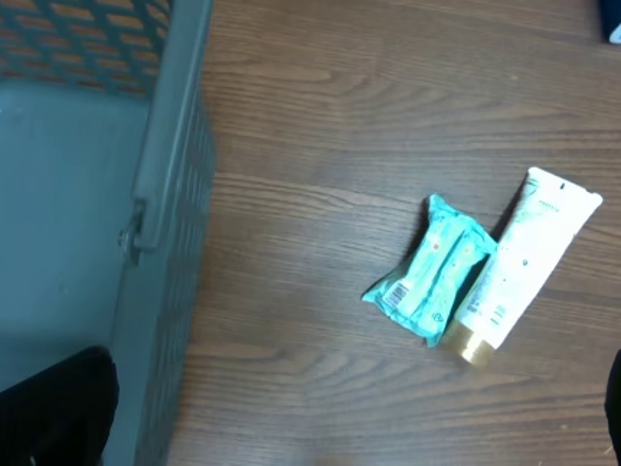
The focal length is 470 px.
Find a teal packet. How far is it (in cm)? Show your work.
Pixel: (412, 295)
Edge pixels: (398, 323), (469, 217)
Size in pixels = sqrt((469 - 398)**2 + (323 - 217)**2) = 128 px
True size ~ 12.3 cm
Distance = focal length * true size / size in pixels = 470 * 12.3 / 128 = 45.2 cm
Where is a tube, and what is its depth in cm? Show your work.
Pixel: (556, 207)
Edge pixels: (475, 363), (567, 182)
Size in pixels = sqrt((567 - 475)**2 + (363 - 182)**2) = 203 px
True size ~ 20.2 cm
Distance = focal length * true size / size in pixels = 470 * 20.2 / 203 = 46.8 cm
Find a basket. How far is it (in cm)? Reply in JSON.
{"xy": [54, 136], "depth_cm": 45.0}
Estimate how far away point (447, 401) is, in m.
0.460
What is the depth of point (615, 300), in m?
0.490
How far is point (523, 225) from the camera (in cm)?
45.8
